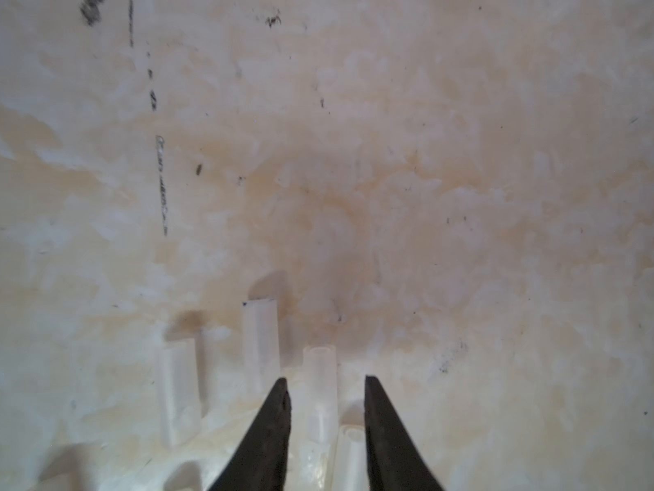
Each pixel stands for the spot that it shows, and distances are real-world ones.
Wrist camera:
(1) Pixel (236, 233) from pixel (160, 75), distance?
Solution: 77 mm
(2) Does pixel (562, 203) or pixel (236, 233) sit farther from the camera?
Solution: pixel (562, 203)
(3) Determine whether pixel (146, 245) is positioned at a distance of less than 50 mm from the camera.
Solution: no
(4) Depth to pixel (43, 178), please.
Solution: 115 mm
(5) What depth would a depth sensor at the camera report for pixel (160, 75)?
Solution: 127 mm
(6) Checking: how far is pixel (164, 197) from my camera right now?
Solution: 125 mm
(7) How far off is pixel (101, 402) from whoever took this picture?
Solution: 115 mm
